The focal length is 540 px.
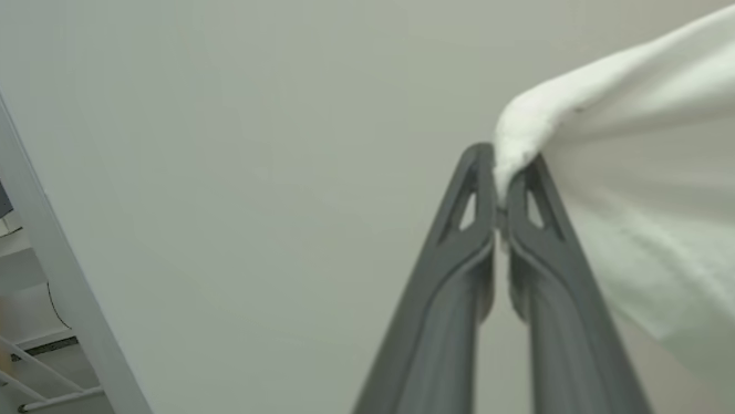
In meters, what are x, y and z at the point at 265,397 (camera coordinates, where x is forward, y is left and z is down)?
(0.448, 0.073, 0.140)

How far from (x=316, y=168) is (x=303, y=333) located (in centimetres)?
13.1

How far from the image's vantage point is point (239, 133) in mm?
355

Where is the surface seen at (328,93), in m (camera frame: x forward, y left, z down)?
(0.330, 0.023, -0.069)

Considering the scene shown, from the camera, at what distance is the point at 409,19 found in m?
0.31

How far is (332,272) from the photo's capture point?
389mm

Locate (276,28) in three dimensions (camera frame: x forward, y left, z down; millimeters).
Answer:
(322, 54, -106)

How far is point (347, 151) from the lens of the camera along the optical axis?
0.34 meters

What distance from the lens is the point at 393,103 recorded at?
32.8 centimetres

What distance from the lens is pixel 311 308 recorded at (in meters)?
0.41

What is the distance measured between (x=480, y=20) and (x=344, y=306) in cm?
21.9

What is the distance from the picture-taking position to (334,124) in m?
0.34

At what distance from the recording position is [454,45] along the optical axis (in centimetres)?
31.1

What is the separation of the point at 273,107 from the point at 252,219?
0.256 feet

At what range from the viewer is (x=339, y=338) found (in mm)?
417
